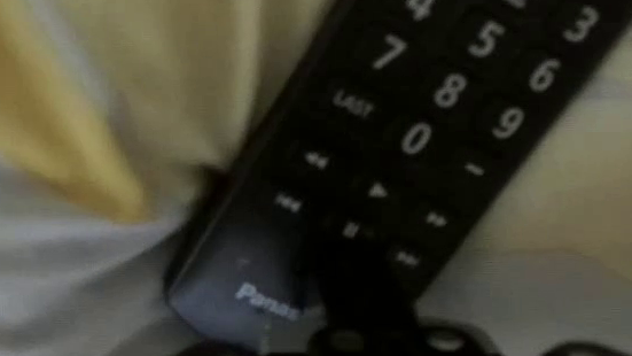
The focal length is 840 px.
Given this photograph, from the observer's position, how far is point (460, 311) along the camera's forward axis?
0.155 meters

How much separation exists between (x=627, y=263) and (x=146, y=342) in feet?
0.283

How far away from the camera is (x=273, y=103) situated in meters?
0.142

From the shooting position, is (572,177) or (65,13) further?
(572,177)

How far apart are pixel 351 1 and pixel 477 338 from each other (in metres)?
0.056

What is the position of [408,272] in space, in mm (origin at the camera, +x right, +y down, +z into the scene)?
(16, 17, 151)

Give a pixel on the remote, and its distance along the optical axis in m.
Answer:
(443,87), 0.145 m

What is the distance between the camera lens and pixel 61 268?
0.450ft

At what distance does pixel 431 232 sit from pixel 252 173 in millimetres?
33

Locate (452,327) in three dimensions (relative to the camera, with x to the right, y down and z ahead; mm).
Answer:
(21, 23, 135)

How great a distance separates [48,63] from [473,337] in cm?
7.9

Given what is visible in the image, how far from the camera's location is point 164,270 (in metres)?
0.143

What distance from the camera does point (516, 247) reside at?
15.6 centimetres

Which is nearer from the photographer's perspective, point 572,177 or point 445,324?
point 445,324

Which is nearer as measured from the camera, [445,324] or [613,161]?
[445,324]

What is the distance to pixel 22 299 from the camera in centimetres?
13.6

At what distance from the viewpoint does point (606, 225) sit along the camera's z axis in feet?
0.518

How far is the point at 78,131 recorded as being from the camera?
0.134 m
